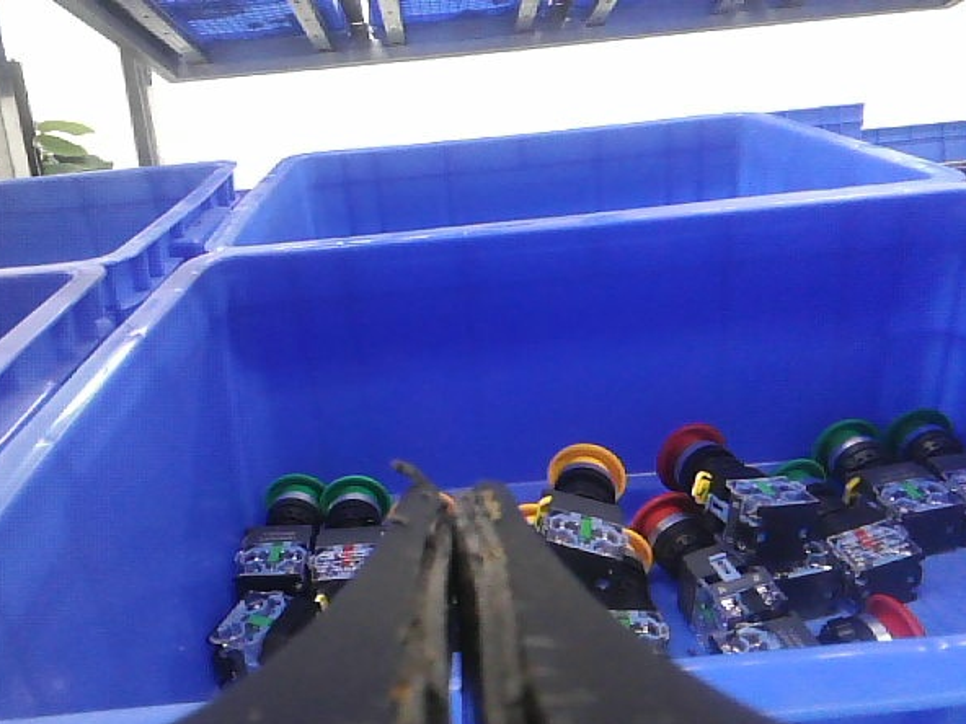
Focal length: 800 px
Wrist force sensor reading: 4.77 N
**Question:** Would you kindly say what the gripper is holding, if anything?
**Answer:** The gripper doesn't appear to be holding anything, as its dark fingers look closed together.

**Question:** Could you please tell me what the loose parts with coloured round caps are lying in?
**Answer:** In a blue plastic bin

**Question:** Does aligning the hand with the red button at 692,449 involve moving right?
**Answer:** Yes.

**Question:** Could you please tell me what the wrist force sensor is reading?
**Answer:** The wrist force sensor is reading 4.77 N.

**Question:** How far are the gripper fingertips from the yellow button at 588,473, in cm? Leave out the unit.
**Answer:** 27.9

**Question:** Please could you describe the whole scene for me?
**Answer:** A dark, worn gripper points into a large blue plastic bin that holds several black switch-like parts with green, red and yellow-orange round caps. More blue bins stand behind it and to the left. A rack or shelf with a metal frame is overhead, and the background is very bright with some green leaves at the left.

